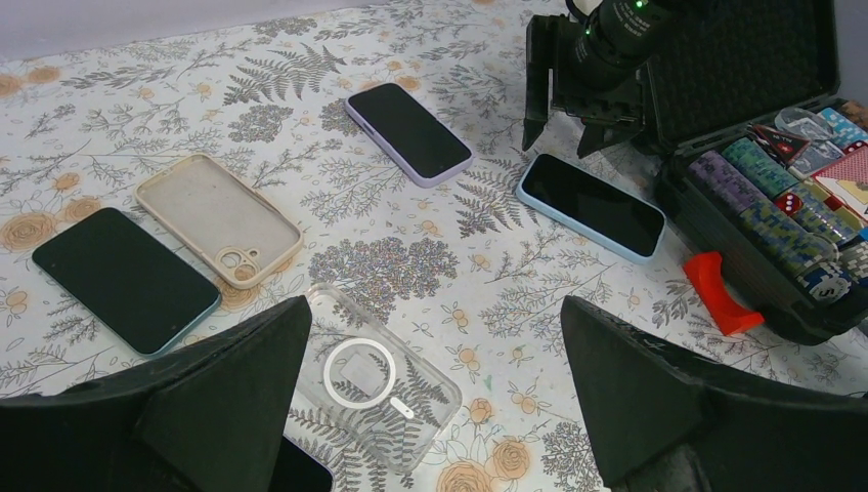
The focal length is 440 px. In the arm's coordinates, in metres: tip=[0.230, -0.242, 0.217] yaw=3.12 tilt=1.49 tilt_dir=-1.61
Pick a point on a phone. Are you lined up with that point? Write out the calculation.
Phone: pixel (407, 132)
Spot straight below the gripper: (391, 440)
Offset right in the image: about -0.001 m
Offset up in the image: about 0.305 m
Image right, in the arm's axes = (cos(yaw), sin(yaw)) = (cos(3.12), sin(3.12)) = (-1.000, 0.022)
Image up, in the arm's axes = (-sin(yaw), cos(yaw)) = (-0.022, -1.000)
Move = offset right * image right + offset up * image up = -0.001 * (-1.000, 0.022) + 0.305 * (-0.022, -1.000) = (-0.006, -0.305) m
New position = tip + move = (0.230, -0.242) + (-0.006, -0.305) = (0.224, -0.547) m
Length of the move = sqrt((-0.006)^2 + (-0.305)^2) = 0.305 m
Lined up (within 0.02 m)? 0.305 >= 0.02, so no
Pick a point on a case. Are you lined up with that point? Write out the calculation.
Case: pixel (212, 210)
Spot straight below the gripper: (391, 440)
Offset right in the image: about -0.172 m
Offset up in the image: about 0.186 m
Image right, in the arm's axes = (cos(yaw), sin(yaw)) = (cos(3.12), sin(3.12)) = (-1.000, 0.022)
Image up, in the arm's axes = (-sin(yaw), cos(yaw)) = (-0.022, -1.000)
Move = offset right * image right + offset up * image up = -0.172 * (-1.000, 0.022) + 0.186 * (-0.022, -1.000) = (0.168, -0.190) m
New position = tip + move = (0.230, -0.242) + (0.168, -0.190) = (0.398, -0.432) m
Length of the move = sqrt(0.168^2 + (-0.190)^2) = 0.254 m
Lined up (within 0.02 m)? 0.254 >= 0.02, so no
